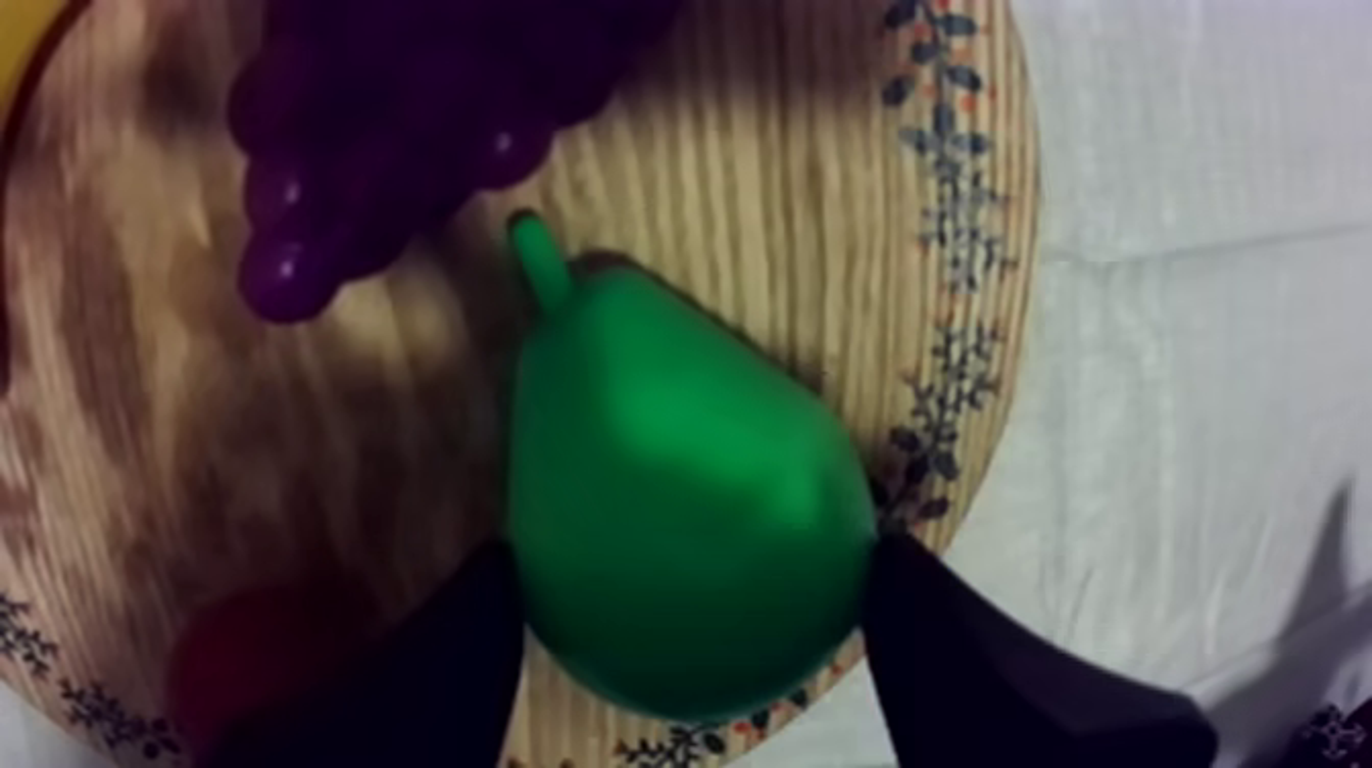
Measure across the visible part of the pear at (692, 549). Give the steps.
Physical size ≈ 7.7 cm
Edge pixels: (692, 299), (692, 722)
Size in the image = 722 - 299 = 423 px
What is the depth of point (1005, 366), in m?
0.174
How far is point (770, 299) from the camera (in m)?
0.169
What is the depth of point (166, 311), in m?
0.151
